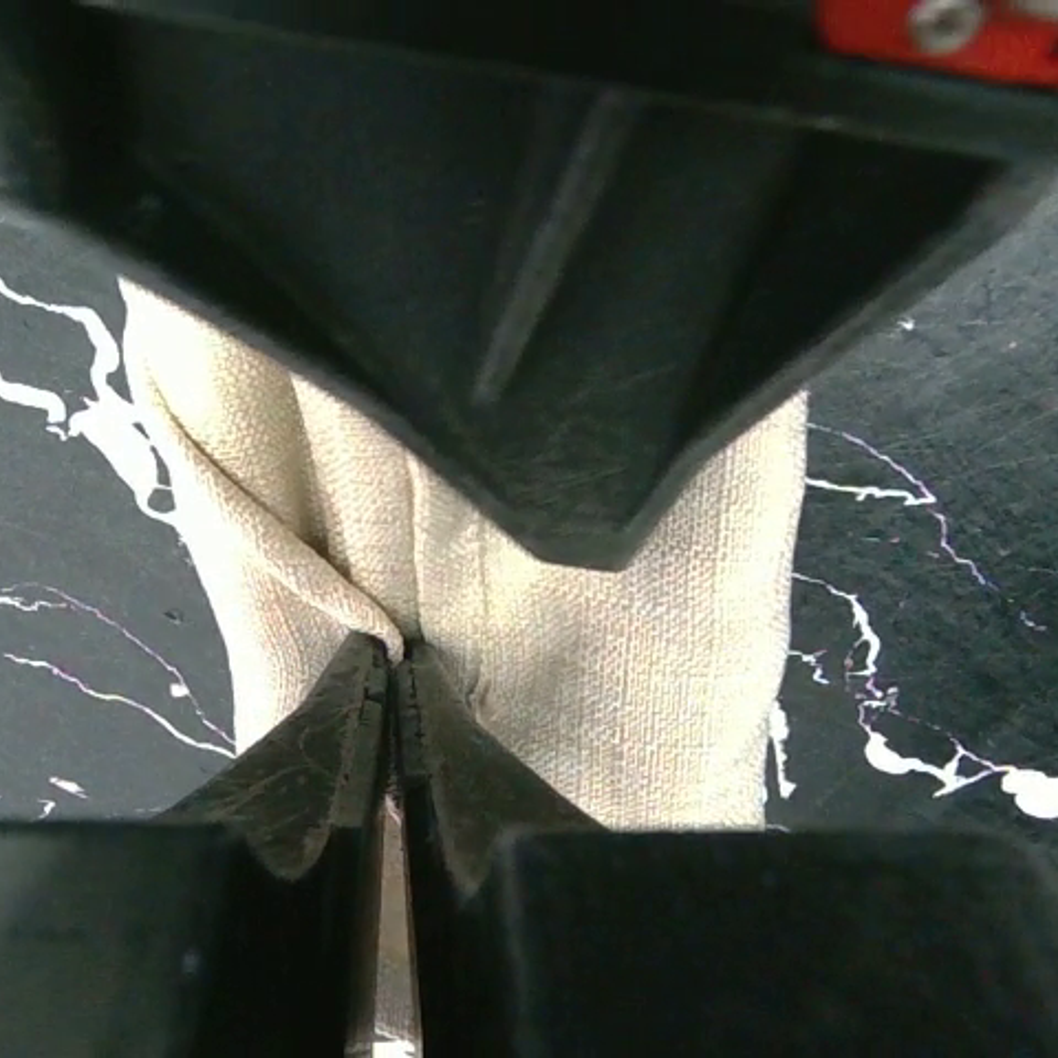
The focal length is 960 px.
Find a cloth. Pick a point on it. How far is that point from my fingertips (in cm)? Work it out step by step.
Where the fingertips would meet: pixel (390, 651), depth ≈ 14.9 cm
Cloth: pixel (613, 666), depth ≈ 13.5 cm
Ahead = object depth − fingertip depth = 13.5 − 14.9 = -1.4 cm
Right of the fingertips ≈ 3.2 cm
Down from the fingertips ≈ 0.1 cm
Total distance = √(ahead² + right² + down²) = √((-1.4)² + 3.2² + 0.1²) = 3.5 cm
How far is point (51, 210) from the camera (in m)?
0.064
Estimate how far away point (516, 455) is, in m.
0.099
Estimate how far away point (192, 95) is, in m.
0.066
